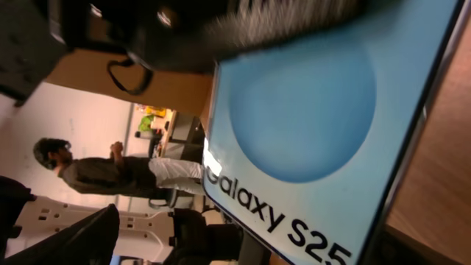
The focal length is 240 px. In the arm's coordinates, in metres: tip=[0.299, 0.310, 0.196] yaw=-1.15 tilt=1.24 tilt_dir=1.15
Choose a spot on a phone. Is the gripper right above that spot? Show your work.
Phone: pixel (322, 99)
Going straight down, the gripper lands at: (235, 219)
Gap right in the picture ~ 0.049 m
Gap up in the picture ~ 0.031 m
Picture right, in the arm's axes = (cos(yaw), sin(yaw)) = (cos(-1.15), sin(-1.15)) = (0.408, -0.913)
Picture up, in the arm's axes = (-sin(yaw), cos(yaw)) = (0.913, 0.408)
Move = gap right * picture right + gap up * picture up = 0.049 * (0.408, -0.913) + 0.031 * (0.913, 0.408) = (0.048, -0.032) m
Target = tip + move = (0.299, 0.310) + (0.048, -0.032) = (0.347, 0.278) m
Distance to move = sqrt(0.048**2 + (-0.032)**2) = 0.058 m
Lined up (within 0.02 m)? 0.058 >= 0.02, so no
